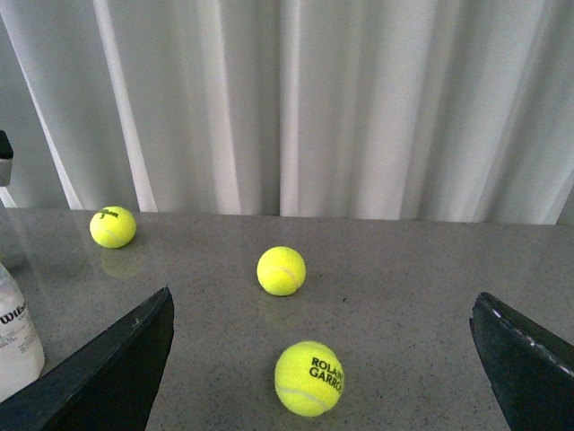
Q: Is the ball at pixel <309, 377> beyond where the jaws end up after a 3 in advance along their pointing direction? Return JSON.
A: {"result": true}
